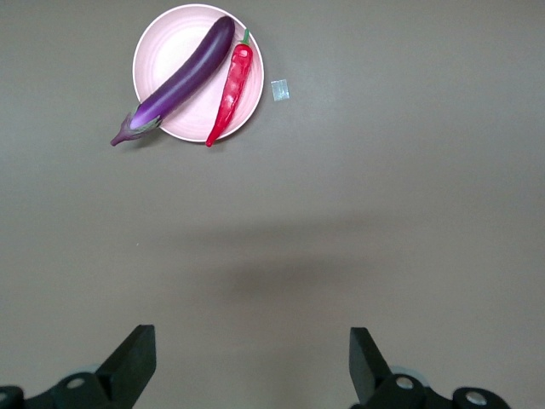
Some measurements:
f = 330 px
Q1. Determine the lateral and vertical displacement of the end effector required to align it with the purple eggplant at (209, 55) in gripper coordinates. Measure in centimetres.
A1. left 8.5 cm, then up 25.3 cm

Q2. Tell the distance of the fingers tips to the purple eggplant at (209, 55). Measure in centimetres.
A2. 42.4 cm

